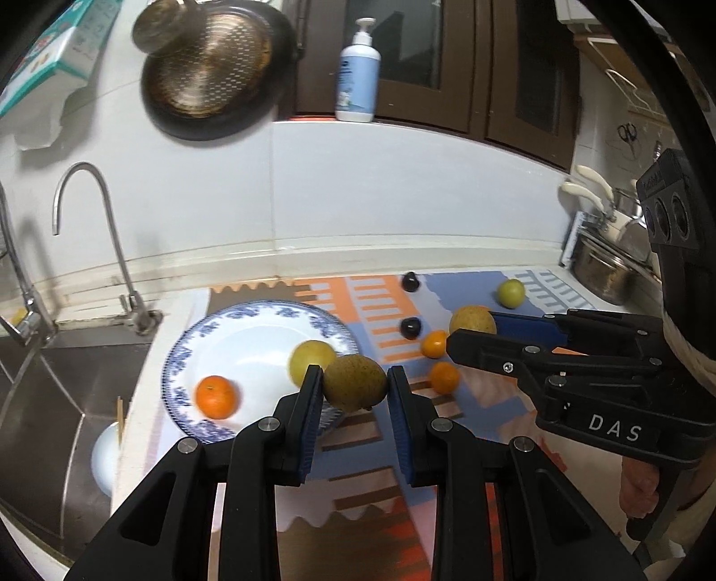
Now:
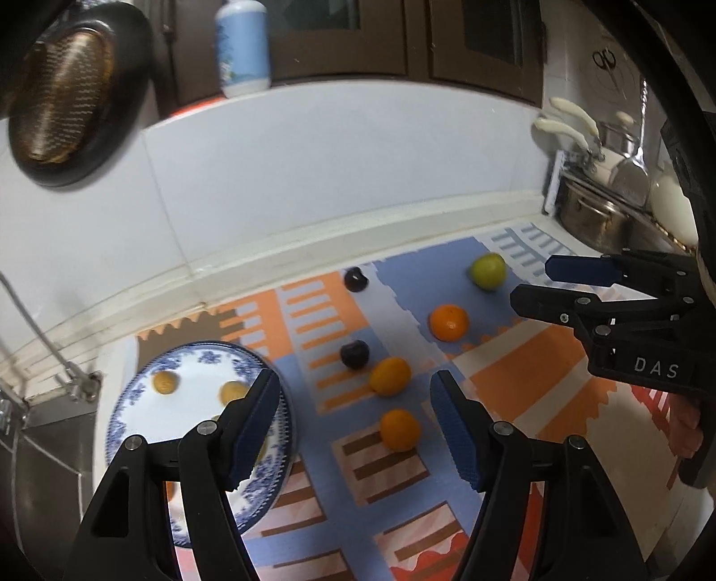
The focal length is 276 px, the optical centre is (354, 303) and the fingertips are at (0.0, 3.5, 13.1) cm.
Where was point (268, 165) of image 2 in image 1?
[360, 180]
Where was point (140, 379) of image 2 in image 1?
[213, 318]
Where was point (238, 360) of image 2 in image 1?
[315, 317]
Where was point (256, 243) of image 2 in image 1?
[335, 238]
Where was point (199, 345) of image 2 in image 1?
[278, 302]
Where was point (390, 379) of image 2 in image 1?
[437, 346]
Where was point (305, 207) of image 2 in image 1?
[379, 220]
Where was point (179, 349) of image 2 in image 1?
[258, 302]
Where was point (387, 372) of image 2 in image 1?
[435, 342]
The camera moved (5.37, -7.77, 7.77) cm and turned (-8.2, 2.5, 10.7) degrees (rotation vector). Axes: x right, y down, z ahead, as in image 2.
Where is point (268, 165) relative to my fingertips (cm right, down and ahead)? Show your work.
Same point in image 1: (360, 180)
Lens distortion: too large to triangulate
Depth ≈ 27.9 cm
Right of the camera ≈ -9.9 cm
Down from the camera ≈ -16.1 cm
Offset = (right, down, depth) - fingertips = (-9.9, -16.1, 27.9) - (0.0, 3.5, 13.1) = (-9.9, -19.6, 14.8) cm
Between the fingers? no
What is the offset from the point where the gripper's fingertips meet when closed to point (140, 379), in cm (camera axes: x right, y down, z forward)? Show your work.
Same point in image 1: (213, 318)
Lens distortion: too large to triangulate
Depth ≈ 23.5 cm
Right of the camera ≈ -24.3 cm
Down from the camera ≈ 8.6 cm
Offset = (right, down, depth) - fingertips = (-24.3, 8.6, 23.5) - (0.0, 3.5, 13.1) = (-24.3, 5.1, 10.4) cm
Between the fingers? no
